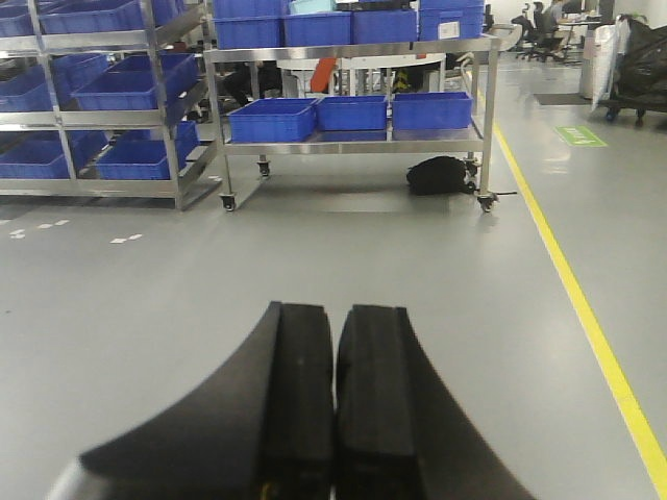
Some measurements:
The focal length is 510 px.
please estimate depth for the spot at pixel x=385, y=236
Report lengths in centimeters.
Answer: Approx. 247.3 cm.
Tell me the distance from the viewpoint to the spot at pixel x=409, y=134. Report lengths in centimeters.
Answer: Approx. 281.8 cm.
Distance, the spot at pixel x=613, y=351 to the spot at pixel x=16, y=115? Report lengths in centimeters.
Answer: Approx. 303.4 cm.
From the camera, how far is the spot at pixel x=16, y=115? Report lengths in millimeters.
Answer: Approx. 2854 mm.
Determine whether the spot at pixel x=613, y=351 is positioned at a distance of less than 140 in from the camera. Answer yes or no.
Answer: Yes.
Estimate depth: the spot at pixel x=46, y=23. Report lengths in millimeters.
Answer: Approx. 2619 mm.
